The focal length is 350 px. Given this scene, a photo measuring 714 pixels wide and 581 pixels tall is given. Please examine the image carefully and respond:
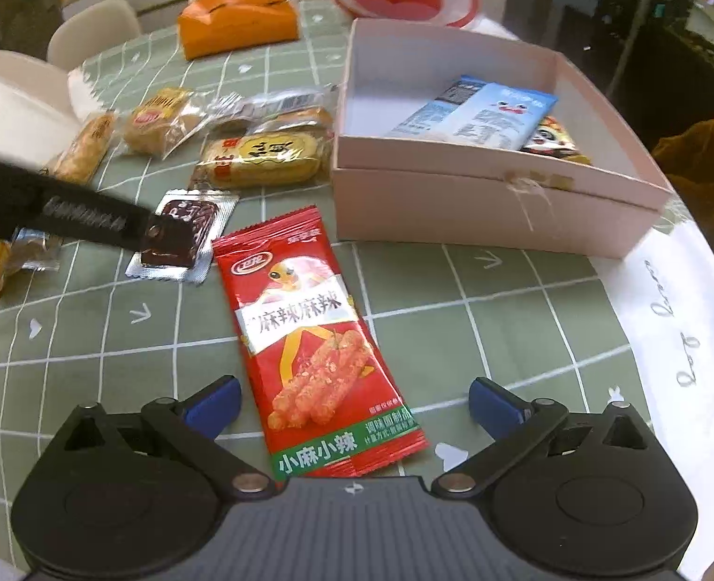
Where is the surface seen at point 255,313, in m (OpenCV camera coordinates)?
(-0.048, 0.011, 0.160)

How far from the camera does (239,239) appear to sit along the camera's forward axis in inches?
7.28

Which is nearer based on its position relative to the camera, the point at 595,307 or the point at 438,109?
the point at 595,307

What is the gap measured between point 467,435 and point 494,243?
0.11m

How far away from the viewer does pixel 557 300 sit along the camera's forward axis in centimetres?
17.6

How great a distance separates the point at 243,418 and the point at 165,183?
18.3 cm

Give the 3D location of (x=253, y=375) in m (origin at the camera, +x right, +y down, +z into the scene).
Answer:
(-0.046, 0.037, 0.147)

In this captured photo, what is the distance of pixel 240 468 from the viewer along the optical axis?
5.9cm

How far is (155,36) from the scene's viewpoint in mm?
384

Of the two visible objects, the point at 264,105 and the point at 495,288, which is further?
the point at 264,105

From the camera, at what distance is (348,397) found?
0.14 metres

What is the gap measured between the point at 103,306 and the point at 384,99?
27.1 centimetres

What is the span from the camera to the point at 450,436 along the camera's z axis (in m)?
0.14

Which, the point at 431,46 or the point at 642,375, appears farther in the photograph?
the point at 431,46

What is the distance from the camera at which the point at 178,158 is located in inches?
9.40

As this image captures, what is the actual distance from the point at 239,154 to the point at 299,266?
0.09m

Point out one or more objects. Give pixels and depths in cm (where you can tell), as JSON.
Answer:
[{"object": "white table runner", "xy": [664, 337]}, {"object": "red packet", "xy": [303, 328], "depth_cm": 15.6}, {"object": "silver packet", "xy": [186, 224]}]

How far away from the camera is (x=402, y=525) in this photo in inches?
1.80
